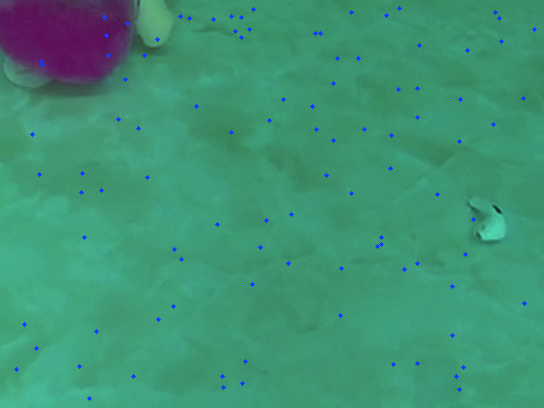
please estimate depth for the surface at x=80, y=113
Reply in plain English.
Estimated at 422 millimeters.

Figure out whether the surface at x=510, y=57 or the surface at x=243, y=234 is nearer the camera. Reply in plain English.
The surface at x=243, y=234 sits closer.

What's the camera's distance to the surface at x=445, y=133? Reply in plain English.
Depth: 472 millimeters.

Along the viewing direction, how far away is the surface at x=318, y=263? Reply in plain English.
It's 378 millimeters away.

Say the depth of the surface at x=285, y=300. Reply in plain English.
I'd estimate 358 millimeters.

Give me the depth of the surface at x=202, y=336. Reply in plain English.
334 millimeters.

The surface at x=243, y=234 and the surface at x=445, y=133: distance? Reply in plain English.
They're about 161 millimeters apart.

